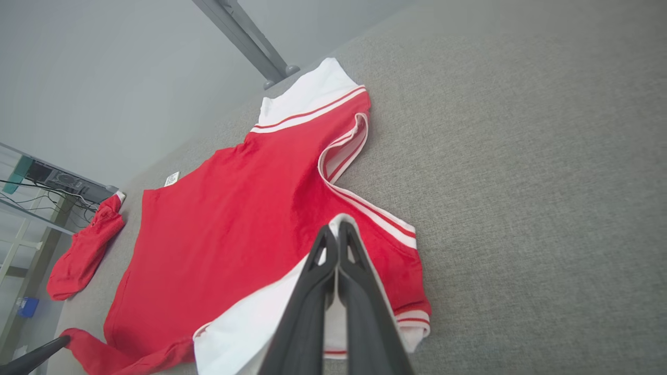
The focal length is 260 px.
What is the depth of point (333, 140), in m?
0.234
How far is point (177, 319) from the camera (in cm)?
27.2
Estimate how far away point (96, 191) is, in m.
1.355
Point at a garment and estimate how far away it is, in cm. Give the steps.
Position in the image: (75, 267)
Edges: (55, 299), (122, 193)
Span in the image = sqrt((122 - 55)^2 + (299 - 193)^2) = 125 px
True span: about 23.0 cm
Depth = focal length * true span / span in the image = 260 * 23.0 / 125 = 47.8 cm
